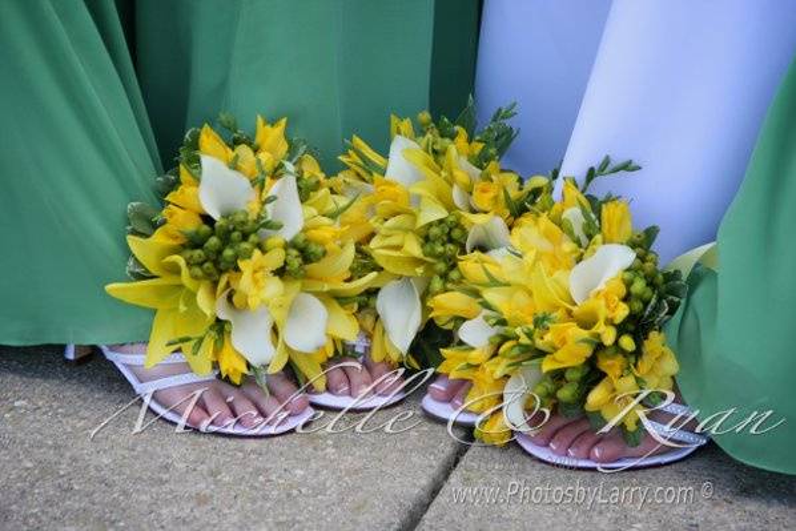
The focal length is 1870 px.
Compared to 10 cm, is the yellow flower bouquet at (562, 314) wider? Yes
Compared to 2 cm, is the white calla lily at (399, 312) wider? Yes
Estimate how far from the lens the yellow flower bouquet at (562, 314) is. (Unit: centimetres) 179.9 cm
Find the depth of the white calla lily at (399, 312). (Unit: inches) 76.1 in
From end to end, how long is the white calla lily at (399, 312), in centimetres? 7.6 cm
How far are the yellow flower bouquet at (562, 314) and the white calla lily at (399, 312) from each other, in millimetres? 207 mm
